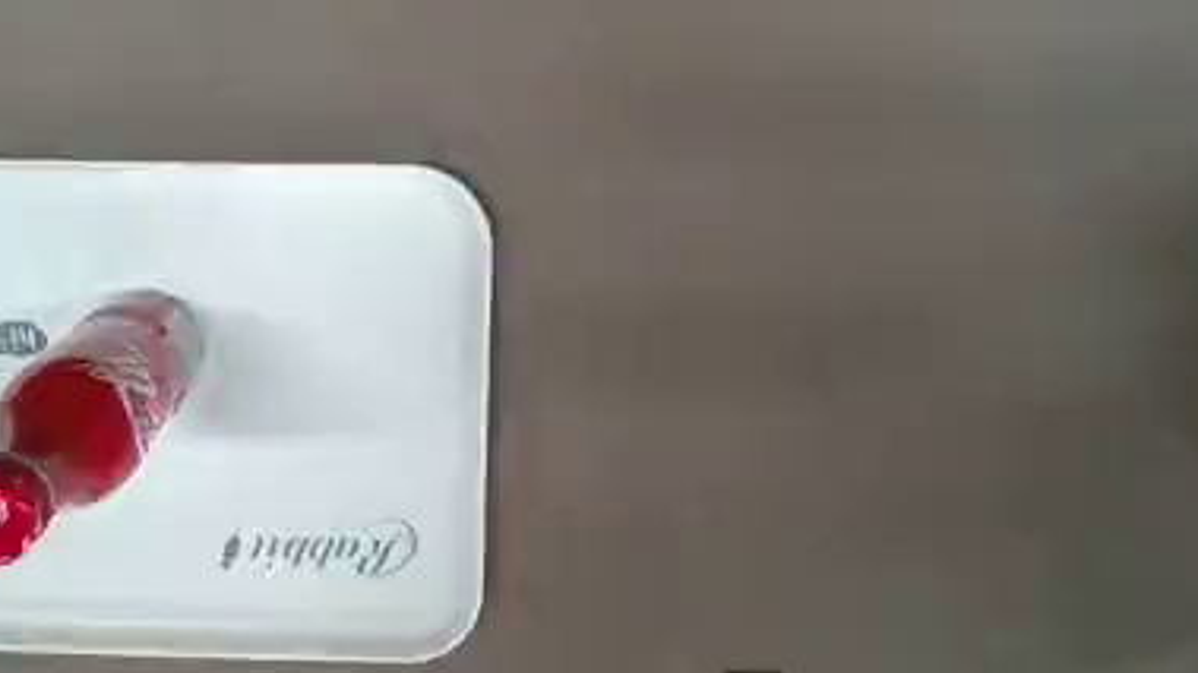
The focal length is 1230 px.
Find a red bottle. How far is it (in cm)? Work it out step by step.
Position in the image: (80, 418)
Opposite edges: (18, 376), (123, 481)
Size in pixels = √((123 − 18)² + (481 − 376)²) = 148 px
True size ≈ 5.0 cm
Depth = focal length × true size ÷ size in pixels = 1230 × 5.0 ÷ 148 = 41.6 cm
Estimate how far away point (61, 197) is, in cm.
51.2
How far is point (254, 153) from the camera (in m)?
0.507
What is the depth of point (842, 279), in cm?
51.4
